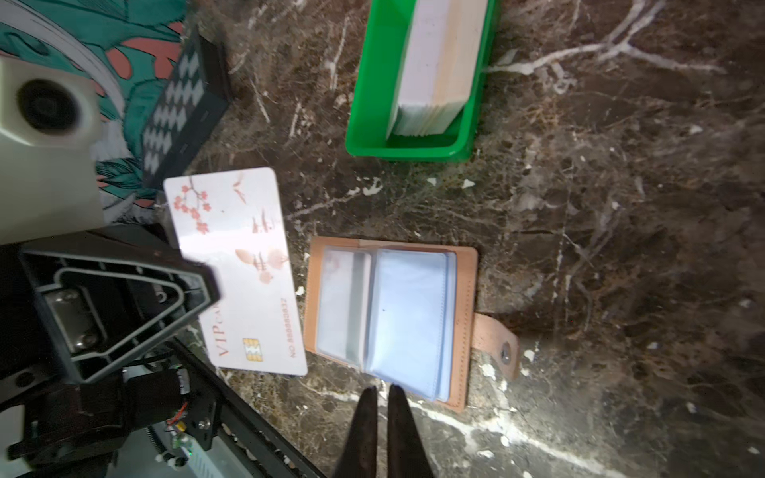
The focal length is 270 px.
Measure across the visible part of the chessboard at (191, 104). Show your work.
Actual size ≈ 26.1 cm
Edge pixels: (150, 187), (221, 45)
Size in pixels = √((221 − 150)² + (187 − 45)²) = 159 px
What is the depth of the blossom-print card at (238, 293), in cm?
12.1
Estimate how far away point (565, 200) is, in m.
0.160
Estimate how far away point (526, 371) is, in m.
0.164
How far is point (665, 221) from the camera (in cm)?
13.5
